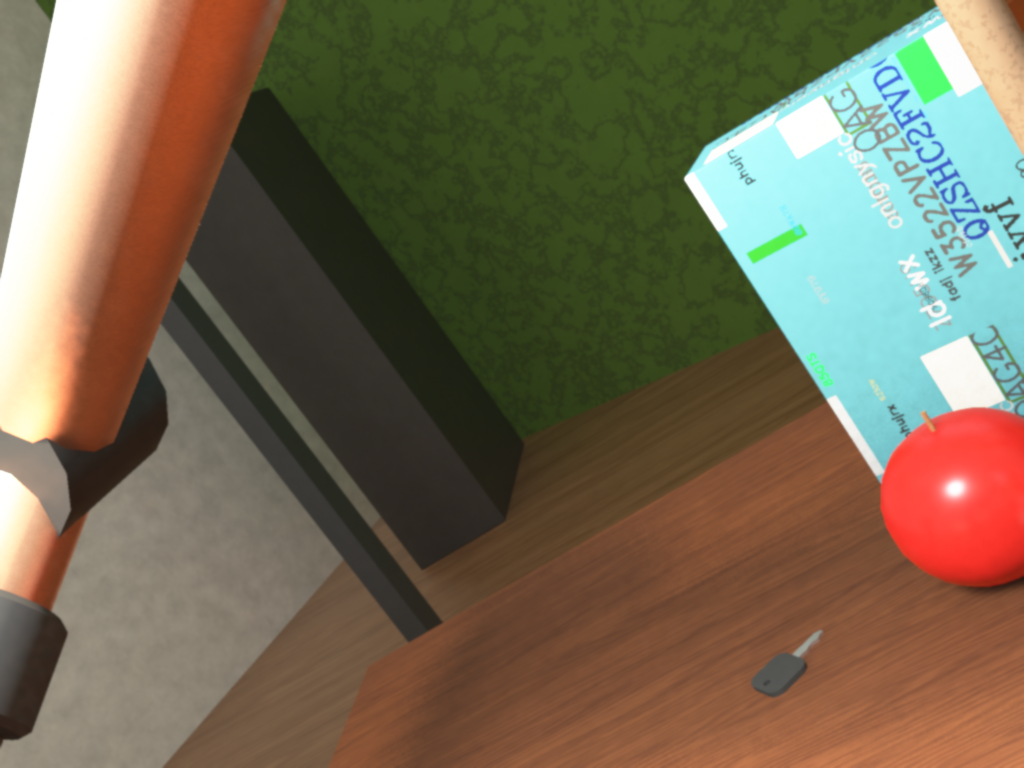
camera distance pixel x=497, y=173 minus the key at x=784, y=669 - 292.6 cm.
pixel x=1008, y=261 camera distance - 60.8 cm.
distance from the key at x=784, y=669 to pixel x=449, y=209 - 315.7 cm.
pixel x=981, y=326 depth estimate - 62.7 cm.
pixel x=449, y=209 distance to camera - 366.7 cm.
